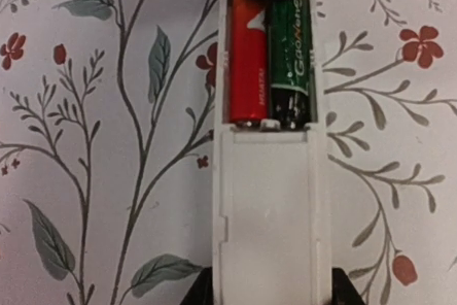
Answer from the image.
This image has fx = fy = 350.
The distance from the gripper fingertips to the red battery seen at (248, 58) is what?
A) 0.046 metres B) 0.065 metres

B

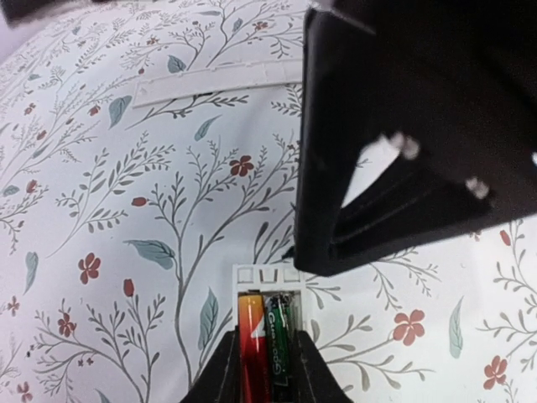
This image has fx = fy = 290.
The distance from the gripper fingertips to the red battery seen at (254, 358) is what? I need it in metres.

0.008 metres

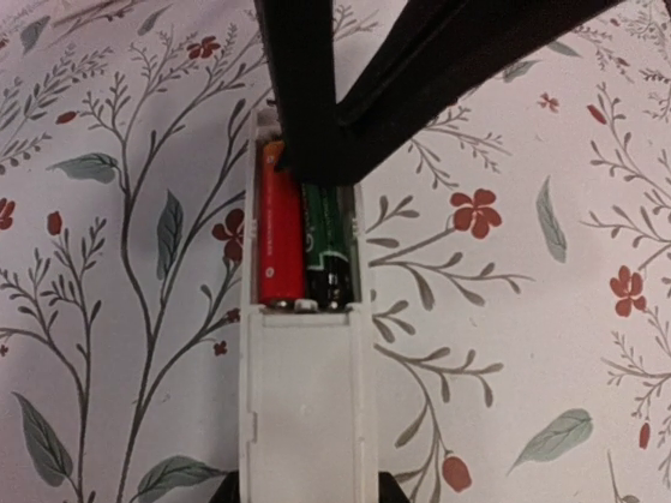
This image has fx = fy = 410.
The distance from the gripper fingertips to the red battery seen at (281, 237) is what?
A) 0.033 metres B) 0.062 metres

B

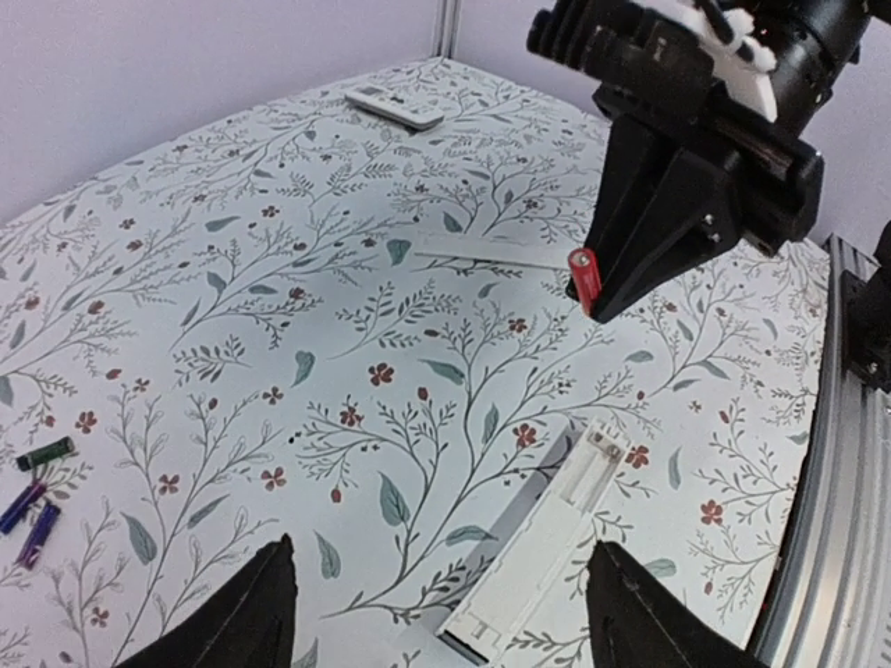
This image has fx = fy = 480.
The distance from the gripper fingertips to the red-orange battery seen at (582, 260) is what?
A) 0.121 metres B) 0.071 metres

A

